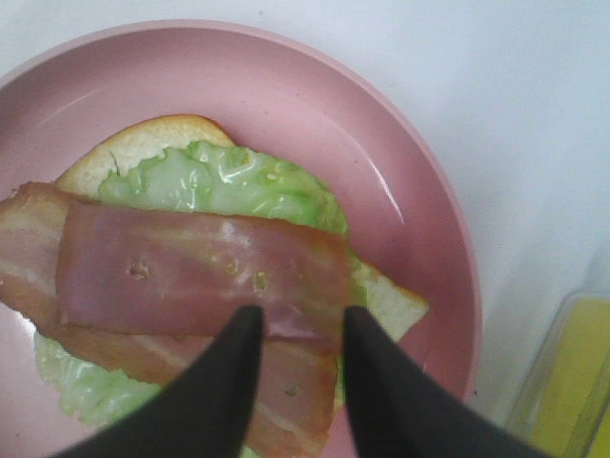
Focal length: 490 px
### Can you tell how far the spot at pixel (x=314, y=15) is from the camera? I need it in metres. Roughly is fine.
0.22 metres

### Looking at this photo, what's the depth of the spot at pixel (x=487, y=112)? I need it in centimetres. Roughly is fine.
22 centimetres

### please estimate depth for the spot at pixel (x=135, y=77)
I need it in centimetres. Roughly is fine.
19 centimetres

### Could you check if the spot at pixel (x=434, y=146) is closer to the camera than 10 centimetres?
nope

